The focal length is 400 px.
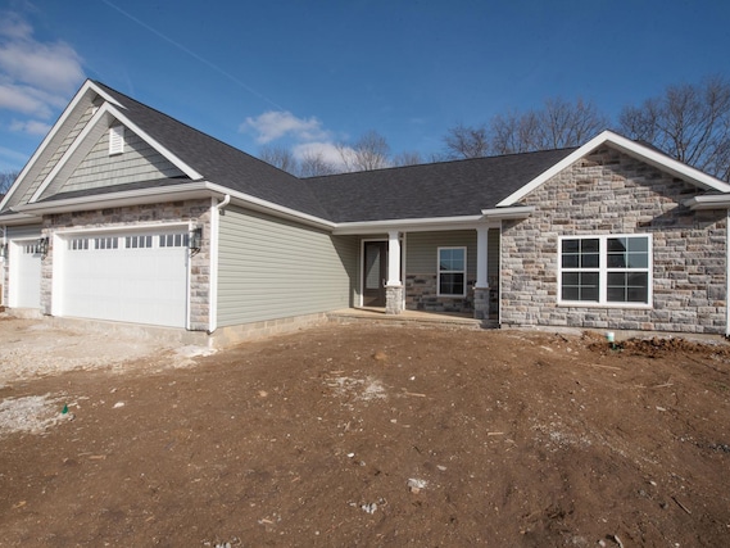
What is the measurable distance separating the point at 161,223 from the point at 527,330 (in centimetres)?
860

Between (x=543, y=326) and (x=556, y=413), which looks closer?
(x=556, y=413)

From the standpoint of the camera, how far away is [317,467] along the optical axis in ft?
11.2

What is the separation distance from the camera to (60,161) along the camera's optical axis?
1025cm

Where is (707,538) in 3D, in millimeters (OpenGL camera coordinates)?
(2174, -1677, -2553)

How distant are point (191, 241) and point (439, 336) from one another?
5533mm

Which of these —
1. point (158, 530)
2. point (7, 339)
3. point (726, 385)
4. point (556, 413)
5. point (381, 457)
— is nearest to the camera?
point (158, 530)

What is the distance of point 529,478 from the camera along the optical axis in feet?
10.7

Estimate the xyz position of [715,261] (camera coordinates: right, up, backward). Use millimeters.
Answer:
(7067, 258, -8118)

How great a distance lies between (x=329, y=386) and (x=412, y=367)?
1.50 m

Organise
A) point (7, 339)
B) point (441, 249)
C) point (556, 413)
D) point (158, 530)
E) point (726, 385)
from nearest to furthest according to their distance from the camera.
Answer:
point (158, 530) → point (556, 413) → point (726, 385) → point (7, 339) → point (441, 249)

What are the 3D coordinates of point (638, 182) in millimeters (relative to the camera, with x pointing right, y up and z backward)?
(5855, 1950, -8616)

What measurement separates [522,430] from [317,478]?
7.17ft

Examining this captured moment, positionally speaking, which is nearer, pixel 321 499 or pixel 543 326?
pixel 321 499

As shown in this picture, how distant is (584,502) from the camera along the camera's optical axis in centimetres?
292

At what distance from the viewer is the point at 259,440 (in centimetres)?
394

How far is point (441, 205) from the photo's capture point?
11479mm

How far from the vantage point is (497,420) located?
4.37 m

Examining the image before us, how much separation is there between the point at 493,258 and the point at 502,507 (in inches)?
370

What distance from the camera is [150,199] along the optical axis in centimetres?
859

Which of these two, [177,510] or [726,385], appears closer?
[177,510]

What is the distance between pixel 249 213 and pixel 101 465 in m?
6.31

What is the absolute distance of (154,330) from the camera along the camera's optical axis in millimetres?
8752
